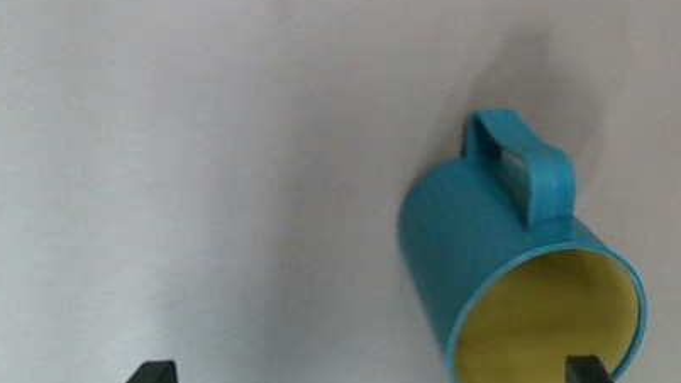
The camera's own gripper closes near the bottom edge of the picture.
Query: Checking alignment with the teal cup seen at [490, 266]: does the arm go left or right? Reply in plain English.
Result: The teal cup seen at [490, 266] lies to the gripper's right.
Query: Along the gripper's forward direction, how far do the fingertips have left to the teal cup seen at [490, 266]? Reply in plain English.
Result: The along-axis distance from the fingertips to the teal cup seen at [490, 266] works out to 5.7 cm.
